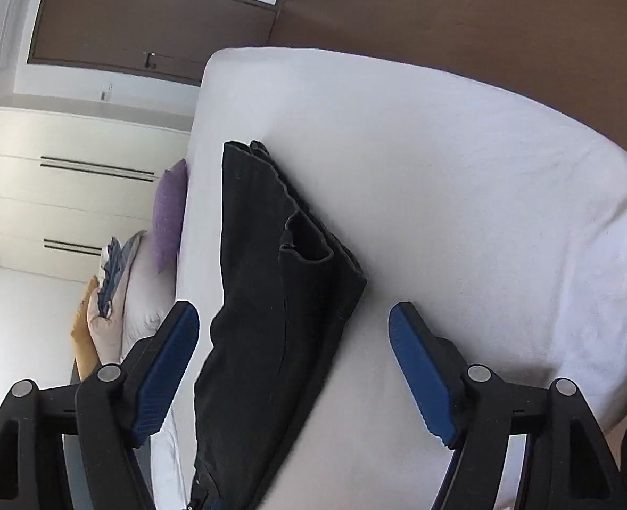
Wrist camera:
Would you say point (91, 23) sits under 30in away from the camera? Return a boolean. False
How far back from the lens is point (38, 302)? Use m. 2.161m
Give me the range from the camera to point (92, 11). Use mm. 1564mm
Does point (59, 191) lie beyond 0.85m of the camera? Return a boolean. True
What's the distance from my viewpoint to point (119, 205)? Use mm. 2178mm
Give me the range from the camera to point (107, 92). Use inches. 78.2in
